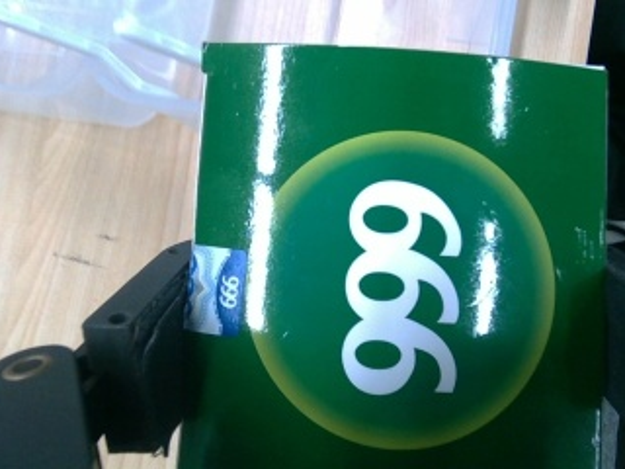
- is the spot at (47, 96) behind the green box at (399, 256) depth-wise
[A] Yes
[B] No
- [A] Yes
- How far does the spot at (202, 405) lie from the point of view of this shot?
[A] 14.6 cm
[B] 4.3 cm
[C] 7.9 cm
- [C] 7.9 cm
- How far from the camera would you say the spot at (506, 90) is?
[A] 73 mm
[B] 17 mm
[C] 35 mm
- [A] 73 mm
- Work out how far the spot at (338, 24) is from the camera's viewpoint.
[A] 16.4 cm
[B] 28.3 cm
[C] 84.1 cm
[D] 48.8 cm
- [B] 28.3 cm
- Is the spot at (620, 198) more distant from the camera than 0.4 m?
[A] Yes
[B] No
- [B] No
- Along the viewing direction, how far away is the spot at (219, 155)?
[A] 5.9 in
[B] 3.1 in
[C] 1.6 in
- [B] 3.1 in
